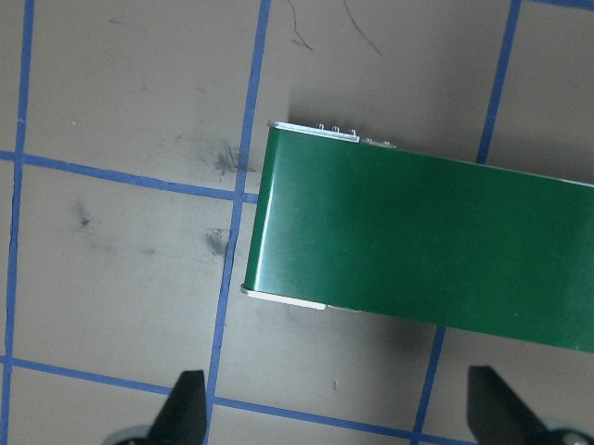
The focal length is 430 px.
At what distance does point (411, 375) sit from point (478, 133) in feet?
0.899

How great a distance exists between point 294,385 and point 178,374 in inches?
5.31

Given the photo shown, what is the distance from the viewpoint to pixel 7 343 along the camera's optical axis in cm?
50.1

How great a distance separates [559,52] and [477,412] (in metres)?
0.419

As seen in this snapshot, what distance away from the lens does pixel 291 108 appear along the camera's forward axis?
44.6 cm

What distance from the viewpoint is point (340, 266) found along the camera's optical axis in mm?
398

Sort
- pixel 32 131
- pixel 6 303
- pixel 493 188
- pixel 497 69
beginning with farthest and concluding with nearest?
pixel 6 303 > pixel 32 131 > pixel 497 69 > pixel 493 188

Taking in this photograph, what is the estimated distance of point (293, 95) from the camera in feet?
1.457

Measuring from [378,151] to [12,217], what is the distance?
40.7cm

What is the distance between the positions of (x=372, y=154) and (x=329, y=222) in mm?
73

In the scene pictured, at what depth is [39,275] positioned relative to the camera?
1.597 feet

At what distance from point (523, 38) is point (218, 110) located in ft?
1.038

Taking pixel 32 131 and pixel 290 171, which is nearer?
pixel 290 171

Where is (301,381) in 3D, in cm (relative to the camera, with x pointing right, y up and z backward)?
(-0.1, -18.5, -49.1)

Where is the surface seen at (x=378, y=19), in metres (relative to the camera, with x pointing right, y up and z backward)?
(0.076, 0.201, -0.429)

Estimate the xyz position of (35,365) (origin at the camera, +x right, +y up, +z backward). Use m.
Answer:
(-0.315, -0.172, -0.504)

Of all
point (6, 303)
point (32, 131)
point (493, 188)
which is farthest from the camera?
point (6, 303)

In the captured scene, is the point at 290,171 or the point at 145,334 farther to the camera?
the point at 145,334

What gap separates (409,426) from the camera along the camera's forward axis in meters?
0.493

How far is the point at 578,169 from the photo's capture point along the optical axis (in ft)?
1.447

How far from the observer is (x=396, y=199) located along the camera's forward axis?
38.8 cm

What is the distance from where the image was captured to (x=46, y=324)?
19.50 inches
